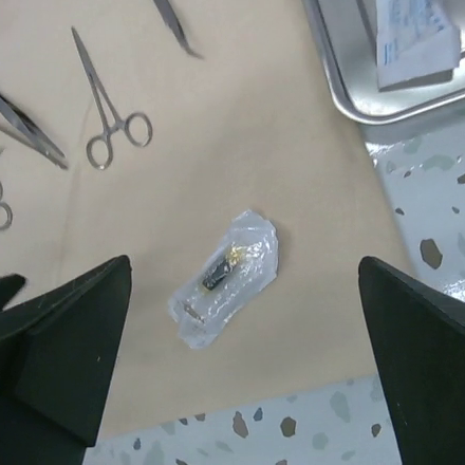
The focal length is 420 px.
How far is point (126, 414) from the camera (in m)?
0.352
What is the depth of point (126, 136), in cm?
34.3
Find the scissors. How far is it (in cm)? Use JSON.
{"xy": [121, 124], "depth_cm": 34.3}
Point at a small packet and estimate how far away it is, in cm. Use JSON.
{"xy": [241, 268], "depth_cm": 31.3}
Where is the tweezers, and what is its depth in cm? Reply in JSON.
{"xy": [163, 4], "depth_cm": 32.6}
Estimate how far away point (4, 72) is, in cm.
38.4
